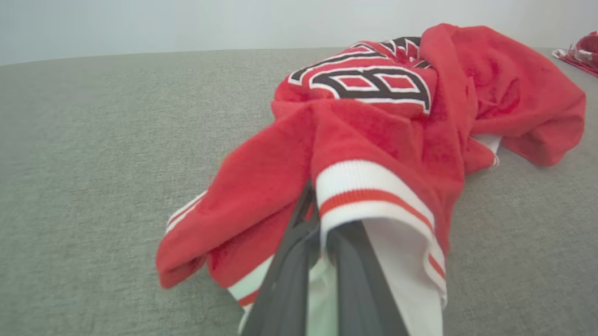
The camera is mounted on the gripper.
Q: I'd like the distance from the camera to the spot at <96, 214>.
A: Around 6.2 inches
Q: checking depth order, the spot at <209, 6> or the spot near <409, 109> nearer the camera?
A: The spot near <409, 109>
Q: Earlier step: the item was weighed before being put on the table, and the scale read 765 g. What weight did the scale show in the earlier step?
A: 765 g
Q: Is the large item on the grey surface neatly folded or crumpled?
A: Crumpled
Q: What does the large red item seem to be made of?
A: Soft fabric
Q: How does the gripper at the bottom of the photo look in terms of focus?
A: The gripper looks blurry and out of focus.
